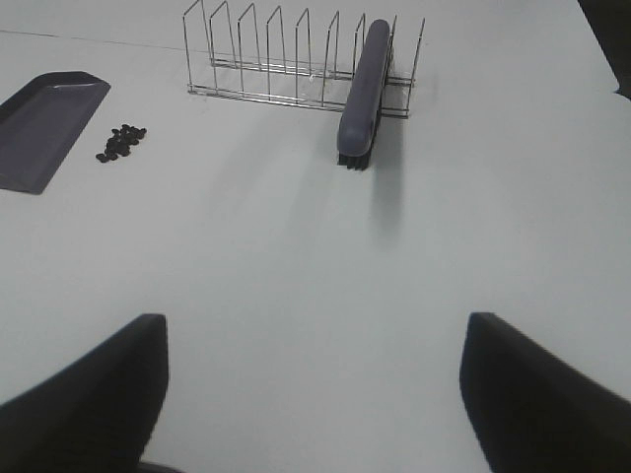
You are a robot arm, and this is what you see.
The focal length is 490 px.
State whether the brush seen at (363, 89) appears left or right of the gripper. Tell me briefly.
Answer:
The brush seen at (363, 89)? right.
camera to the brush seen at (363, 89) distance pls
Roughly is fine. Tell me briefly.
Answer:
Roughly 0.46 metres.
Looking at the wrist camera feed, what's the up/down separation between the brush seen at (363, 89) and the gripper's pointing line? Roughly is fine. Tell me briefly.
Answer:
You need 0.02 metres up.
